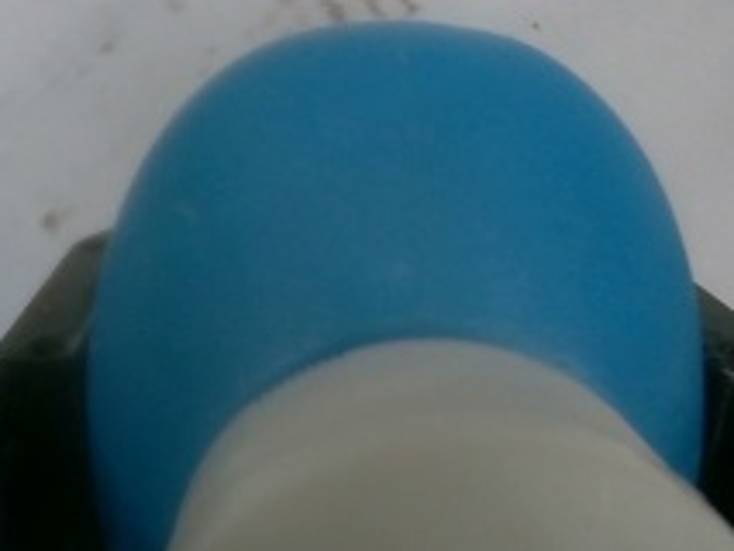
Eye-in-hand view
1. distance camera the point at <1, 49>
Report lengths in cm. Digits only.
28.0
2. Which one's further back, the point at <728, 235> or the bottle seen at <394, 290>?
point at <728, 235>
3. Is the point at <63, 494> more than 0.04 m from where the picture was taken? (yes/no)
yes
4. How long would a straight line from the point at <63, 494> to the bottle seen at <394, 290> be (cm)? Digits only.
4.2
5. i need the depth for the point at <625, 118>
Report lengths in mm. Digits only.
323
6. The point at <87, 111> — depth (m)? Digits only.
0.291
